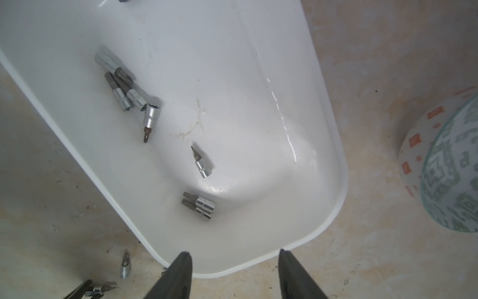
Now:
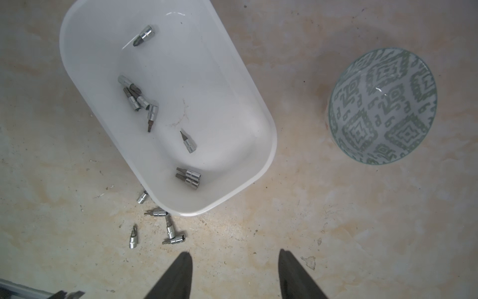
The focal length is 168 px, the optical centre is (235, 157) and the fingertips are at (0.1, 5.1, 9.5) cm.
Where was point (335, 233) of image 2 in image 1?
[366, 274]
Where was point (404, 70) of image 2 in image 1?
out of view
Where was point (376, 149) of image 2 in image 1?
[457, 201]
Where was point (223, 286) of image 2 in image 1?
out of view
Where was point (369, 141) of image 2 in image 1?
[446, 186]
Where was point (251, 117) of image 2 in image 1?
[296, 138]
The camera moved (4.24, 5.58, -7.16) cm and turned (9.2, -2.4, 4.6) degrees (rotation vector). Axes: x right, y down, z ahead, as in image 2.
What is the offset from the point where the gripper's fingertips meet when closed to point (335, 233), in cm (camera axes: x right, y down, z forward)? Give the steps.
Same point in image 1: (366, 274)
Lens distortion: small
With the camera's turn undone = (366, 274) rotated by (-9.2, 2.4, -4.6) degrees = (409, 311)
Parallax in y = 311 - 233 = 78 px
Pixels from centre = 311 - 157 = 154 px
Depth = (focal length · move down - pixels from centre · move ahead) / parallax = (168 · 5.58 - 154 · (-7.16)) / 78 = (937.44 - (-1102.64)) / 78 = 2040.08 / 78 = 26.2 cm
Right of the camera ≈ 15.6 cm
Down from the camera ≈ 10.9 cm
From the fingertips = (right, down, depth) - fingertips = (15.6, 10.9, 26.2) - (0.1, 5.1, 9.5) = (15.5, 5.8, 16.7) cm
Would closing now pinch that exact spot? no
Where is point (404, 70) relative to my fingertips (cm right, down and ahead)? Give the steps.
Same point in image 1: out of view, so can't triangulate
Estimated depth ≈ 19.2 cm
Right of the camera ≈ 19.4 cm
Down from the camera ≈ -9.4 cm
From the fingertips = (right, down, depth) - fingertips = (19.4, -9.4, 19.2) - (0.1, 5.1, 9.5) = (19.3, -14.5, 9.7) cm
Would closing now pinch that exact spot? no
